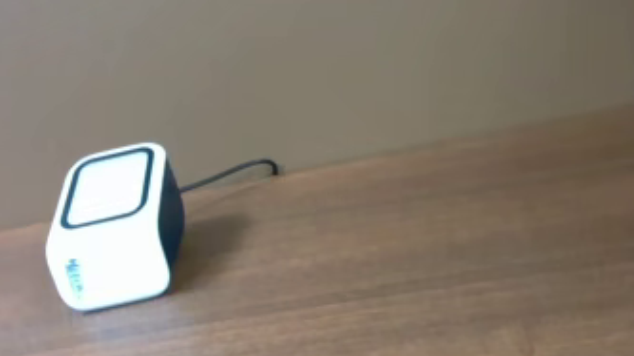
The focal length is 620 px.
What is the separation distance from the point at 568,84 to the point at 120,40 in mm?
427

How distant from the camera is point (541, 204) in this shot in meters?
0.467

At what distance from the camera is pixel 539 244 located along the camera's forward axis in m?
0.422

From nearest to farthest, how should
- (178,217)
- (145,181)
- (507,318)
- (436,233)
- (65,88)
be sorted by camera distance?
(507,318) < (436,233) < (145,181) < (178,217) < (65,88)

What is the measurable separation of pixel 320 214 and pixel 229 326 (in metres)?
0.146

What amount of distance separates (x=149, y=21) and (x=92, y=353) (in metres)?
0.299

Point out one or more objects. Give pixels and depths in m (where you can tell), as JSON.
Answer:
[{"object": "white scanner", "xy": [117, 229], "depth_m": 0.477}, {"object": "cable", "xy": [219, 176]}]

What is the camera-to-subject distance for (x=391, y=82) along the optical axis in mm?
591

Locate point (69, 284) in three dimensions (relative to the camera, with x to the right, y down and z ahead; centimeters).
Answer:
(-18.6, 8.1, 48.6)

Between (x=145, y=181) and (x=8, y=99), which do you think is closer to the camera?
(x=145, y=181)

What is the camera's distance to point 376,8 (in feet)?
1.835

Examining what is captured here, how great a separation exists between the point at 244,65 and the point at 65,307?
26.2cm

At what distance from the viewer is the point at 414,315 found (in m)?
0.392

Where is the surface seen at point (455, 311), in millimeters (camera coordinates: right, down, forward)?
(88, 84, 385)

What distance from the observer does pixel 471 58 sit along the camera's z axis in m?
0.573

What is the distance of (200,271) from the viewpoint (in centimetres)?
51.1

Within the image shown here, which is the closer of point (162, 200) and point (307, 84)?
point (162, 200)

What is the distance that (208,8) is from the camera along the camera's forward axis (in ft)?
1.878
